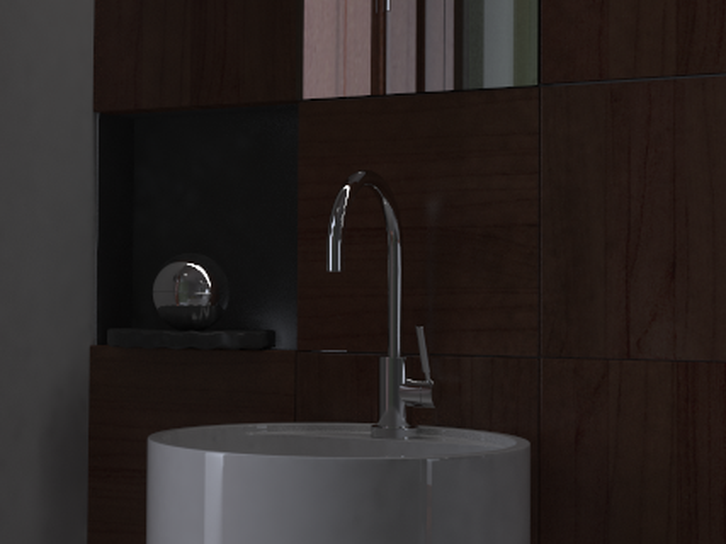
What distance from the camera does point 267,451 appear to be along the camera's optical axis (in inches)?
71.6

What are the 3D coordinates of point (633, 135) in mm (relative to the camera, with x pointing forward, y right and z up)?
(1738, 306, 156)

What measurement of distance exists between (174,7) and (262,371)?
1.64 feet

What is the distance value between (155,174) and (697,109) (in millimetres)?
790

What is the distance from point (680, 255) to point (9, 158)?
822 millimetres

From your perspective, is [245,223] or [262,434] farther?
[245,223]

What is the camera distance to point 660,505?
5.64 ft

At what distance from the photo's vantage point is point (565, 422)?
1764 mm

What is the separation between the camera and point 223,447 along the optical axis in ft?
5.86

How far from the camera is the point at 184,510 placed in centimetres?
151

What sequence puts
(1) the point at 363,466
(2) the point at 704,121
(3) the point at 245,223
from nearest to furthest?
(1) the point at 363,466, (2) the point at 704,121, (3) the point at 245,223

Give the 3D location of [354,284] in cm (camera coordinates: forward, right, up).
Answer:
(187, -1, -2)

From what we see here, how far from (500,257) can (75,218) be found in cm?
59

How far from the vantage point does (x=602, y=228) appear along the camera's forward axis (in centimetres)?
175

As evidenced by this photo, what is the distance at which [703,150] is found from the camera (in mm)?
1708

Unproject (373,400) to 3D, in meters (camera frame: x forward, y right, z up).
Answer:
(1.86, 0.01, -0.16)

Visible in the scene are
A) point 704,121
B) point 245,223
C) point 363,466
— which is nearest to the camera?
point 363,466

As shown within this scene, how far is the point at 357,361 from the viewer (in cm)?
187

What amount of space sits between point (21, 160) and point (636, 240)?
0.77 metres

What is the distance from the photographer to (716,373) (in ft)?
5.57

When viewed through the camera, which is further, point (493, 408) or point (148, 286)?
point (148, 286)

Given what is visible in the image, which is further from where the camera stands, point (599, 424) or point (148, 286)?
point (148, 286)

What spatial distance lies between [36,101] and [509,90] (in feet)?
1.99
